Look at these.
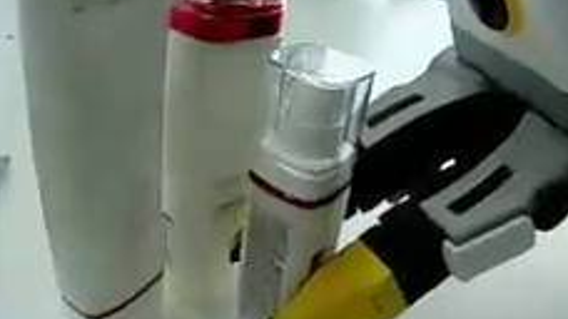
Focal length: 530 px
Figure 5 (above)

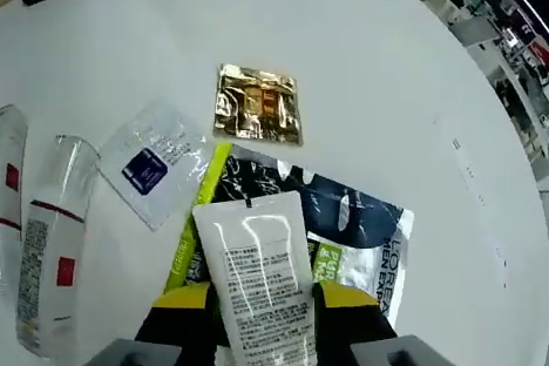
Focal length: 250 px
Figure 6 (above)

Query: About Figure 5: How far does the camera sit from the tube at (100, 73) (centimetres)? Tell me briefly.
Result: That's 12.6 centimeters.
